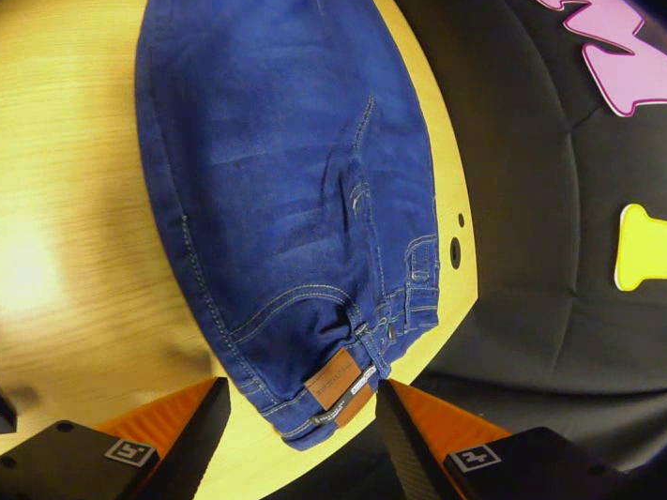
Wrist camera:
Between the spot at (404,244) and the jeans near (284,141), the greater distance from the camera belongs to the spot at (404,244).
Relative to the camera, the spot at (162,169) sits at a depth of 4.8 inches.
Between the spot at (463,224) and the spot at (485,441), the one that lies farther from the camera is the spot at (463,224).
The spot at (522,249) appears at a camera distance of 18.1 inches.
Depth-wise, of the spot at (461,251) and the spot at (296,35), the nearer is the spot at (296,35).
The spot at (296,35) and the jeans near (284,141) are 4.6 inches apart.
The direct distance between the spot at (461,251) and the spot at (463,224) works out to 2.2 inches.
